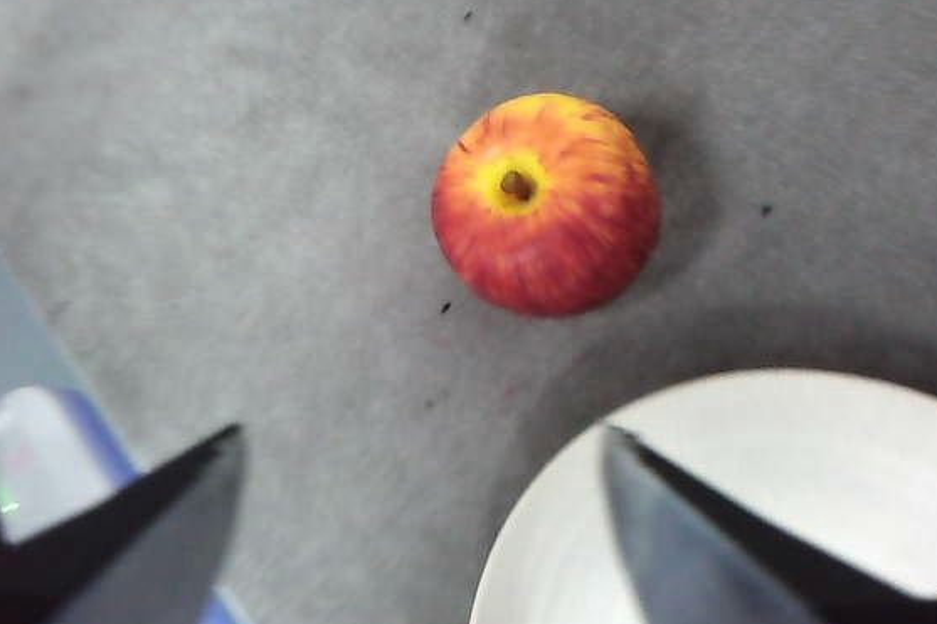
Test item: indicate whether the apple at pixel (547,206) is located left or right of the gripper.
right
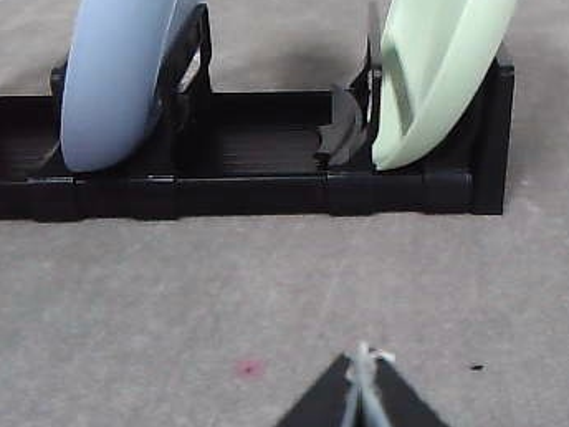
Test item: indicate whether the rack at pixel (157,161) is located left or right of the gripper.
left
